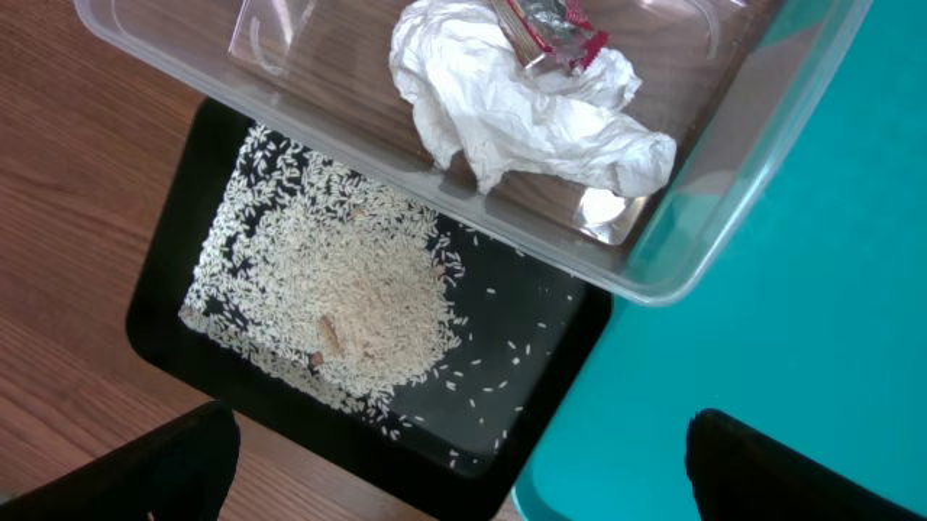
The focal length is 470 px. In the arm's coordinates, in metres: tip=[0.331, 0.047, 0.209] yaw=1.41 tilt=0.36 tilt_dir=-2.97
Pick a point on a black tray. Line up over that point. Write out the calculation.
Black tray: at (458, 492)
Where the gripper would land: (504, 275)
Gap right in the picture ≈ -0.028 m
Gap up in the picture ≈ -0.150 m
Picture right, in the arm's axes = (cos(yaw), sin(yaw)) = (cos(1.41), sin(1.41)) = (0.160, 0.987)
Picture up, in the arm's axes = (-sin(yaw), cos(yaw)) = (-0.987, 0.160)
Move = gap right × picture right + gap up × picture up = -0.028 × (0.160, 0.987) + (-0.150) × (-0.987, 0.160) = (0.144, -0.052) m
Target = tip + move = (0.331, 0.047) + (0.144, -0.052) = (0.475, -0.005) m
Length of the move = √(0.144² + (-0.052)²) = 0.153 m
Lined up already (within 0.02 m)? 0.153 ≥ 0.02, so no
